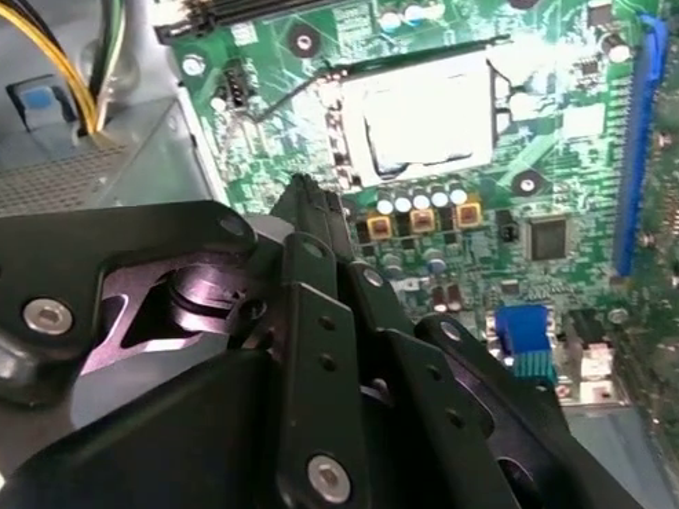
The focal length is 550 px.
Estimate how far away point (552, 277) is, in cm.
24.6
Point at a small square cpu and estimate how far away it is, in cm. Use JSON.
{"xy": [427, 113], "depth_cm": 20.1}
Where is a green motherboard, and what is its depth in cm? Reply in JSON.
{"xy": [572, 44], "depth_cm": 18.7}
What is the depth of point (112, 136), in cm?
21.2
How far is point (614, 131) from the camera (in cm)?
20.2
